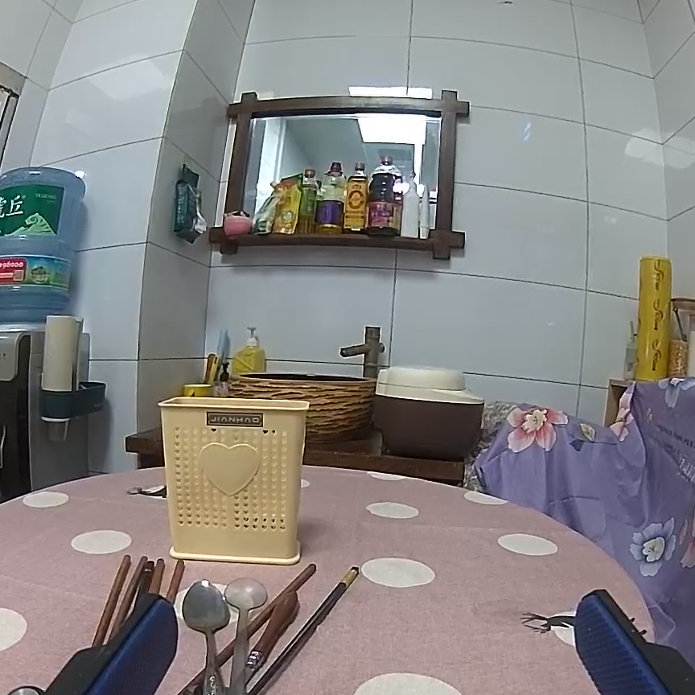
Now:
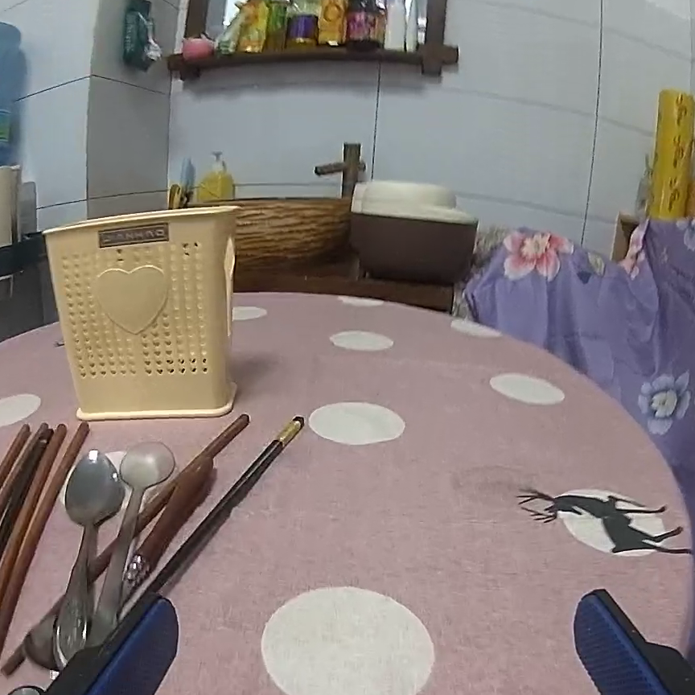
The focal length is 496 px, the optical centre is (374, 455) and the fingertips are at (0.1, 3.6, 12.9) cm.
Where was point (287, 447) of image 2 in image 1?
[349, 588]
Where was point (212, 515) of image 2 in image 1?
[304, 630]
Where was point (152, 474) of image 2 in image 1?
[248, 602]
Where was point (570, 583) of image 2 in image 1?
[560, 668]
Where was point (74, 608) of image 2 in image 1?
[212, 683]
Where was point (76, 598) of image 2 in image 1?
[212, 677]
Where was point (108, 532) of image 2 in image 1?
[222, 637]
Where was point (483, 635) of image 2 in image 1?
out of view
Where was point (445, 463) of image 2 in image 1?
[467, 599]
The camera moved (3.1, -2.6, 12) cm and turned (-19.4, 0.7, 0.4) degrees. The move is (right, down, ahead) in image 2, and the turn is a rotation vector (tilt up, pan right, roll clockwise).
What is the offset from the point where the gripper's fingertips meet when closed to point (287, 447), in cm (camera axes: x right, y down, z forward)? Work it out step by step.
Match in image 1: (349, 588)
Lens distortion: small
Corrected for the turn = (349, 588) rotated by (19.4, -0.7, -0.4) degrees = (344, 417)
Shift in x = 344 − 287 = 57 px
Pixels from centre = 344 − 374 = -30 px
Depth = (focal length × move right − pixels from centre × move ahead) / shift = (496 × 3.1 − (-30) × 12) / 57 = (1537.6 − (-360)) / 57 = 1897.6 / 57 = 33.3 cm
Right of the camera = (x − centre x) × depth / focal length = (287 − 374) × 33.3 / 496 = -5.8 cm
Down from the camera = (y − centre y) × depth / focal length = (447 − 455) × 33.3 / 496 = -0.5 cm
Offset = (right, down, depth) − fingertips = (-5.8, -0.5, 33.3) − (0.1, 3.6, 12.9) = (-5.9, -4.1, 20.4) cm
Between the fingers? no
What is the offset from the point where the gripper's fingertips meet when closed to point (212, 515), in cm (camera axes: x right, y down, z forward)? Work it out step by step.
Match in image 1: (304, 630)
Lens distortion: small
Corrected for the turn = (304, 630) rotated by (19.4, -0.7, -0.4) degrees = (303, 456)
Shift in x = 303 − 212 = 91 px
Pixels from centre = 303 − 374 = -71 px
Depth = (focal length × move right − pixels from centre × move ahead) / shift = (496 × 3.1 − (-71) × 12) / 91 = (1537.6 − (-852)) / 91 = 2389.6 / 91 = 26.3 cm
Right of the camera ≈ -9.0 cm
Down from the camera ≈ 3.3 cm
Offset = (right, down, depth) − fingertips = (-9.0, 3.3, 26.3) − (0.1, 3.6, 12.9) = (-9.1, -0.3, 13.4) cm
Between the fingers? no
